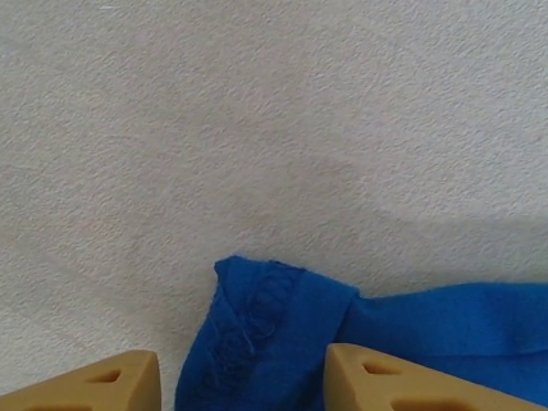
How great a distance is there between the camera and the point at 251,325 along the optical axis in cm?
10.2

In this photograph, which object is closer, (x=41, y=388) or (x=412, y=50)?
(x=41, y=388)

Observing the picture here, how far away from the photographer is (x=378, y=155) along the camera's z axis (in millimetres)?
110

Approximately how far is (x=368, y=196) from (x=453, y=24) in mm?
42

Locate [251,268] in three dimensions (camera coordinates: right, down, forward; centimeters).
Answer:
(-0.5, 1.3, 10.7)

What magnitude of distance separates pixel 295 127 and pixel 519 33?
52 mm

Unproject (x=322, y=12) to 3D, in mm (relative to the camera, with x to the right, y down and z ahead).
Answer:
(11, -43, 111)

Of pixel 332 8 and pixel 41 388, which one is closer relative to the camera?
pixel 41 388

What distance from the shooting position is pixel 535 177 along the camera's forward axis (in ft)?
0.357

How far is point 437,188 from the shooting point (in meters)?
0.110

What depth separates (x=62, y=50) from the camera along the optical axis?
0.113 m

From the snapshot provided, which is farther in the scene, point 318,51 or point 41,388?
point 318,51

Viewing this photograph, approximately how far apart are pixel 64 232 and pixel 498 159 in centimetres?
9.7

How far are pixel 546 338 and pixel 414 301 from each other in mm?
25

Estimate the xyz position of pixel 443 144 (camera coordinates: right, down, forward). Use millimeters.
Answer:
(36, -13, 110)

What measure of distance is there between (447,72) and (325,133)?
2.9 centimetres

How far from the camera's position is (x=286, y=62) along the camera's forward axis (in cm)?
11.1

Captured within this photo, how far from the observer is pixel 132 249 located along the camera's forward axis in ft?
0.367

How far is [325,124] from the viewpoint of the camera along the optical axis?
0.110m

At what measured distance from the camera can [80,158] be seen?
11.3 cm

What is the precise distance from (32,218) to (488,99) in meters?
0.106
